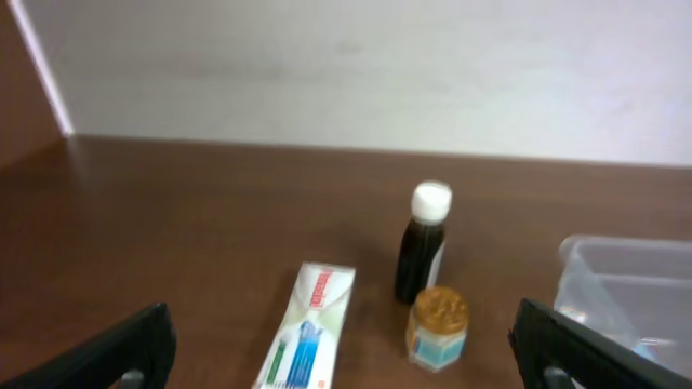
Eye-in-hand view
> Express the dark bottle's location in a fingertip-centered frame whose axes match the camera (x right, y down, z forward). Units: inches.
(2.6, 0.0, 7.8)
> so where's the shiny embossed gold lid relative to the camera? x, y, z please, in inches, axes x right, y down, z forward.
(2.8, 3.4, 10.4)
